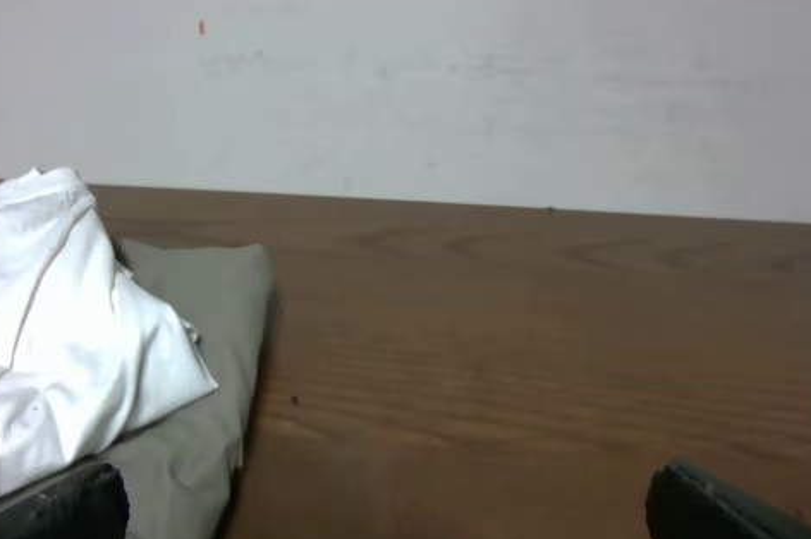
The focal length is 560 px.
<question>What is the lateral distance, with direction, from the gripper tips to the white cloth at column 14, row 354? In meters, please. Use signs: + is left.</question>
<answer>0.170</answer>
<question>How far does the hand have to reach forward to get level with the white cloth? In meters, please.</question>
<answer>0.142</answer>
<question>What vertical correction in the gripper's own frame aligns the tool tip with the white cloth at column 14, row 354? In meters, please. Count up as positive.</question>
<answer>-0.062</answer>
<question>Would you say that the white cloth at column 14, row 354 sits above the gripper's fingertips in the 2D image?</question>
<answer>yes</answer>
